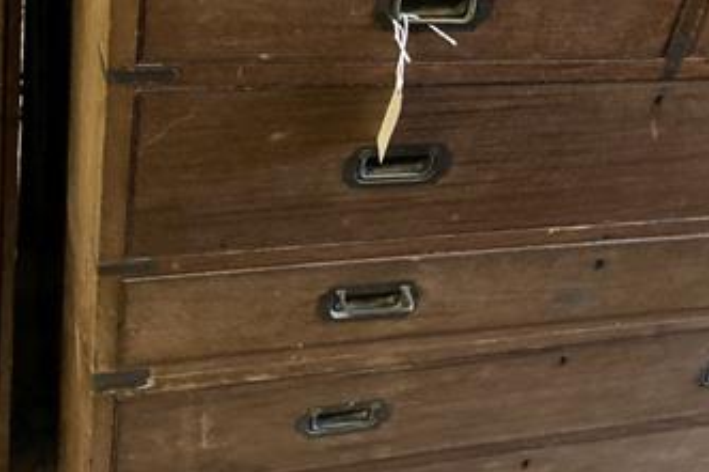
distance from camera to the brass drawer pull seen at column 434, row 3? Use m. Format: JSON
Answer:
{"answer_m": 1.78}
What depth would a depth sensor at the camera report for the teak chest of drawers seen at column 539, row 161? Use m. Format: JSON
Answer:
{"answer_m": 1.95}
